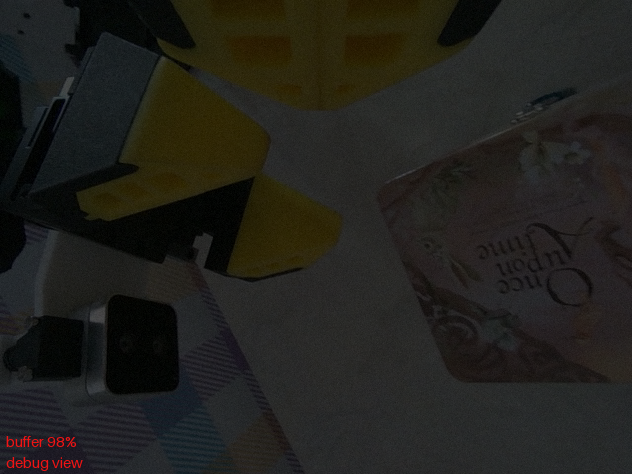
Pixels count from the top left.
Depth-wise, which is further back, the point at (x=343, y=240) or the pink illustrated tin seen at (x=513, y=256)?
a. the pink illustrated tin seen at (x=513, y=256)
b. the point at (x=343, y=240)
b. the point at (x=343, y=240)
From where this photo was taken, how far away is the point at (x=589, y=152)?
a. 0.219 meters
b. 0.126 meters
a. 0.219 meters
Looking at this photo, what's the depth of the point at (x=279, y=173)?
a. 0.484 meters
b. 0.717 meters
a. 0.484 meters
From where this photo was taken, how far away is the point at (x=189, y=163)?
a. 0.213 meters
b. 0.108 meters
b. 0.108 meters
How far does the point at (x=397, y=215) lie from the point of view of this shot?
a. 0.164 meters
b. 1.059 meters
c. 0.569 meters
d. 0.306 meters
d. 0.306 meters
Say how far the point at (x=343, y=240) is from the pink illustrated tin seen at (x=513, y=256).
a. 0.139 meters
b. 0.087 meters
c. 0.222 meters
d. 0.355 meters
c. 0.222 meters
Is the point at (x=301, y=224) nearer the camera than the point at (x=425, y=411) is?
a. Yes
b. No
a. Yes
